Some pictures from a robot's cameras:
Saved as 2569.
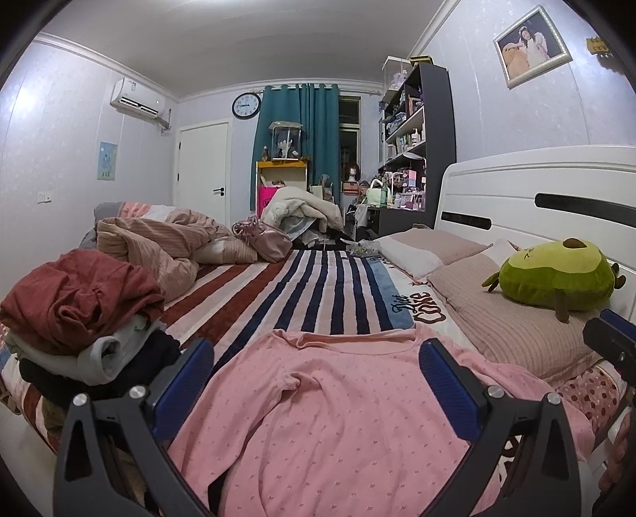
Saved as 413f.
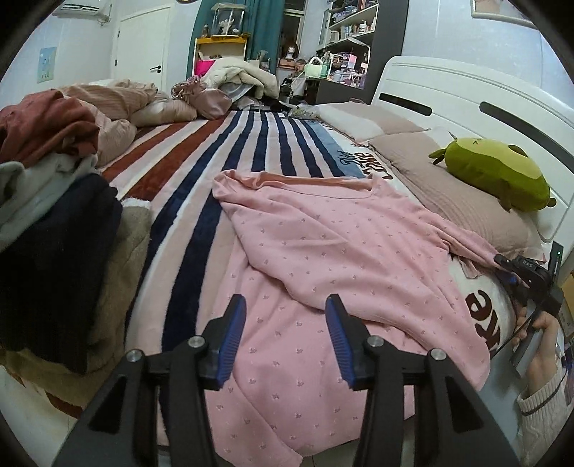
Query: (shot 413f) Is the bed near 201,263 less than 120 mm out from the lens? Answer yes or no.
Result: no
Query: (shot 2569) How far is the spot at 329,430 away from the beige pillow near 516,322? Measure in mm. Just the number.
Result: 458
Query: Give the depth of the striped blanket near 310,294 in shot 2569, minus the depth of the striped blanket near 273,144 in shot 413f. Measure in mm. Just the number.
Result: 155
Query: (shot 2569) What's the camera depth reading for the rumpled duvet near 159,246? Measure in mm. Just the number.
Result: 698
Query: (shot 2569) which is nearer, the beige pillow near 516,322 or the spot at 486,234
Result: beige pillow near 516,322
